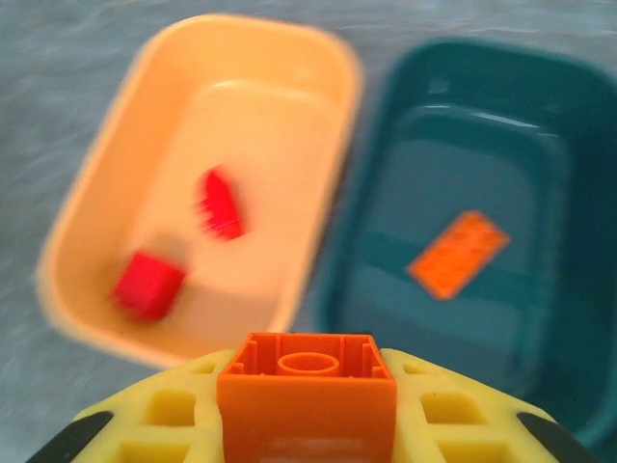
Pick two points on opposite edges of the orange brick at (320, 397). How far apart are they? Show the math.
Actual span ≈ 2.9 cm
Opposite edges: (218, 397), (395, 397)
Span in pixels = 395 − 218 = 177 px
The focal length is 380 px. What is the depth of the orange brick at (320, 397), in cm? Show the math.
Distance from the camera = focal length × actual span ÷ span in pixels = 380 × 2.9 ÷ 177 = 6.2 cm
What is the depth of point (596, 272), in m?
0.225
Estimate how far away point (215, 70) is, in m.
0.320
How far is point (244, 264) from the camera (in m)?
0.287
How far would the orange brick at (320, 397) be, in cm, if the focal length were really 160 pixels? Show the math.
Distance from the camera = focal length × actual span ÷ span in pixels = 160 × 2.9 ÷ 177 = 2.6 cm
